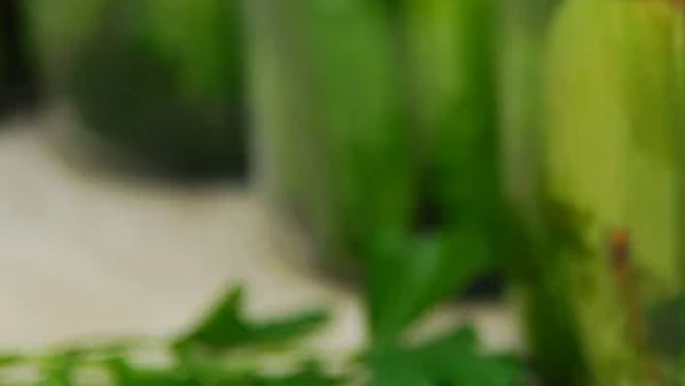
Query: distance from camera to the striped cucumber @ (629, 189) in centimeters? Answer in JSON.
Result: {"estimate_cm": 52.9}
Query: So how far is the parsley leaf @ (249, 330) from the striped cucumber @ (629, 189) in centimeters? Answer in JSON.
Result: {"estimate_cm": 10.5}
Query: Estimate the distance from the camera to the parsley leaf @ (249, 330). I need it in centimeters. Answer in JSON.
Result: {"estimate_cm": 58.5}
